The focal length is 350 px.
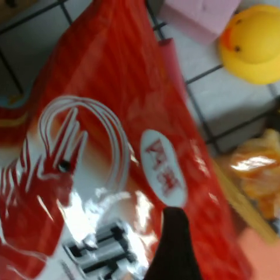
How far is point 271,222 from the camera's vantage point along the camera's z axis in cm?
23.9

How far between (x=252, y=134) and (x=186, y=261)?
183mm

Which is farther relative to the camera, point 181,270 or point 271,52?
point 271,52

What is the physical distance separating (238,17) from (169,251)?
192 millimetres

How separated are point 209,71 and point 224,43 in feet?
0.065

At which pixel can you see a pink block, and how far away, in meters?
(203,14), 0.218 meters

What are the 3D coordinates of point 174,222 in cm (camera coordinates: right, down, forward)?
(0.9, 2.3, 9.8)

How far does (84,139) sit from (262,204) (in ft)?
0.499

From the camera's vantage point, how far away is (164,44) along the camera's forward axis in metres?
0.235

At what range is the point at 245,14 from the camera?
23.0 cm

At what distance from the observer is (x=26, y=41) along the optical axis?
234 millimetres

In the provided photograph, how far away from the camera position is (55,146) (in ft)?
0.442

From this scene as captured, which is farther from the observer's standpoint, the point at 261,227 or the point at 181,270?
the point at 261,227

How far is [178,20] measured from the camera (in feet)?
0.769

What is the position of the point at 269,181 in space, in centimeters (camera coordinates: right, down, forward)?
(8.6, 2.7, 23.9)

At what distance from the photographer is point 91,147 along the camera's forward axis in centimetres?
13.5

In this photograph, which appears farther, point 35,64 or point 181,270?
point 35,64

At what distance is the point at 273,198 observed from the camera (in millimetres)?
238
